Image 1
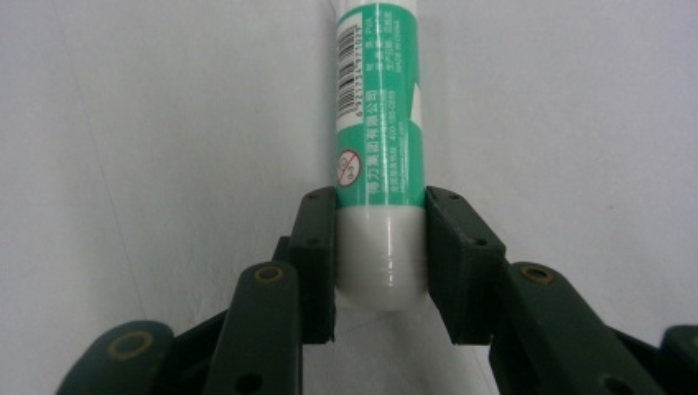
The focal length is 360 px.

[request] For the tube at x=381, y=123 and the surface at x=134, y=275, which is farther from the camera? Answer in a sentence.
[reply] The surface at x=134, y=275 is further.
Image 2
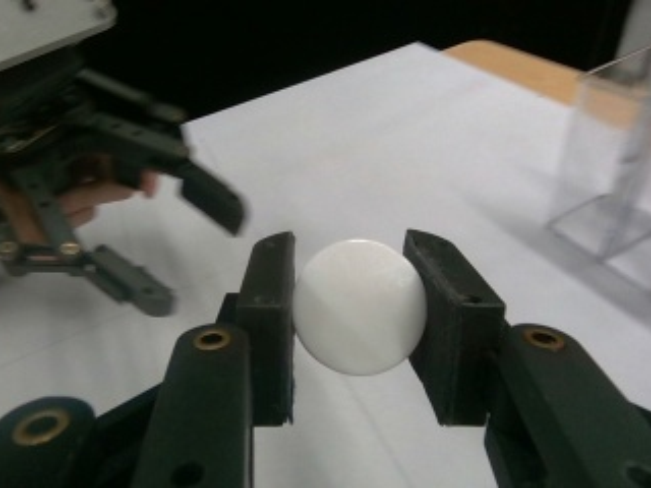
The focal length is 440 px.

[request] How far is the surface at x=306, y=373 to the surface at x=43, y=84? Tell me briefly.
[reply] Around 18.3 centimeters.
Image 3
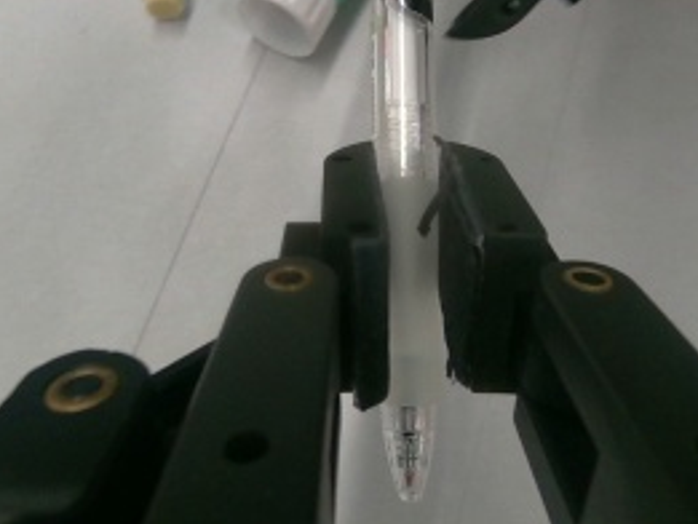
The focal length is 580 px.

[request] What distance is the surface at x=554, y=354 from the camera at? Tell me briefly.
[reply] About 7.3 centimeters.
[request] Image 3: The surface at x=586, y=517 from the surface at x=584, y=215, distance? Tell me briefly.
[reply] Roughly 11.7 centimeters in a straight line.
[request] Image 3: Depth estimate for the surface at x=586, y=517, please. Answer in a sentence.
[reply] It's roughly 6.6 centimeters from the lens.
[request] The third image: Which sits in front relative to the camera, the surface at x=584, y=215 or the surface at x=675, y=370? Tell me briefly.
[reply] The surface at x=675, y=370, I think.
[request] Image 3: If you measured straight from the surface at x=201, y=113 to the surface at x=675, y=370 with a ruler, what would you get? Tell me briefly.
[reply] About 14.4 centimeters.
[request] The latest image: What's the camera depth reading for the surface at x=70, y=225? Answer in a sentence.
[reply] I'd say 16.1 centimeters.
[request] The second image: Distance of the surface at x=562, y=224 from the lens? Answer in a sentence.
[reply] The depth is 28.2 centimeters.
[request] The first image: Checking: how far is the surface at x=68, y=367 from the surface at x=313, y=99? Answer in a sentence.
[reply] My estimate is 11.5 centimeters.
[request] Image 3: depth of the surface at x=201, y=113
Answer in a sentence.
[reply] The camera is 17.0 centimeters from the surface at x=201, y=113.
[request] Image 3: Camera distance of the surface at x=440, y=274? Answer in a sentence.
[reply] That's 9.7 centimeters.
